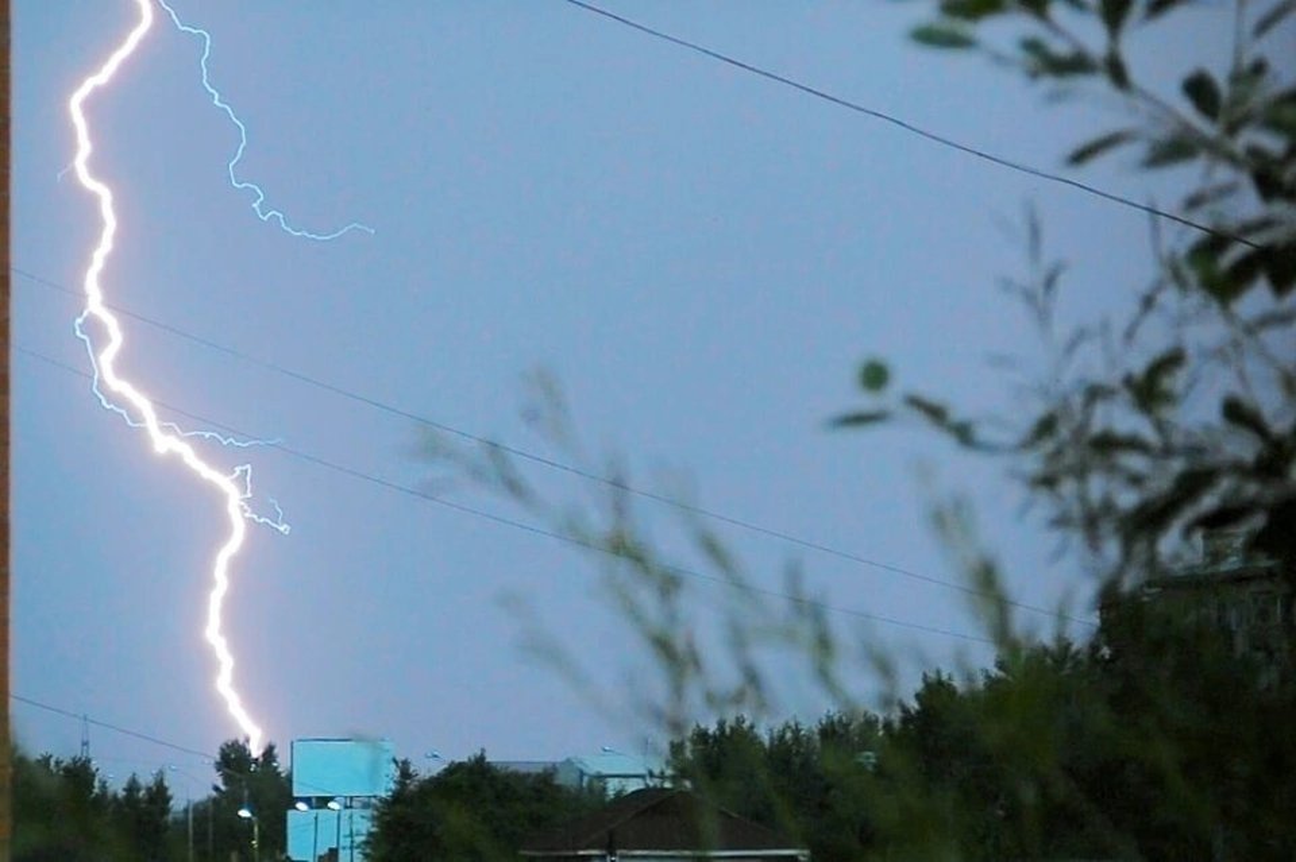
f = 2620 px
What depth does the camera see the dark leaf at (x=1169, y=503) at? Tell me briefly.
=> The camera is separated from the dark leaf at (x=1169, y=503) by 141 cm.
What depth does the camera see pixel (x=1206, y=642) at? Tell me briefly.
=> The camera is separated from pixel (x=1206, y=642) by 156 cm.
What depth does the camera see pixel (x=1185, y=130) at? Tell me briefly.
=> The camera is separated from pixel (x=1185, y=130) by 136 cm.
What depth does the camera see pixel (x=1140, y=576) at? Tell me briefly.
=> The camera is separated from pixel (x=1140, y=576) by 150 cm.
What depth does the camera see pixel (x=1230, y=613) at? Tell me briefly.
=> The camera is separated from pixel (x=1230, y=613) by 159 cm.
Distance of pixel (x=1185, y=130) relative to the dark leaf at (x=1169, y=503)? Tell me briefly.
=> Between the dark leaf at (x=1169, y=503) and pixel (x=1185, y=130), the distance is 20 cm.
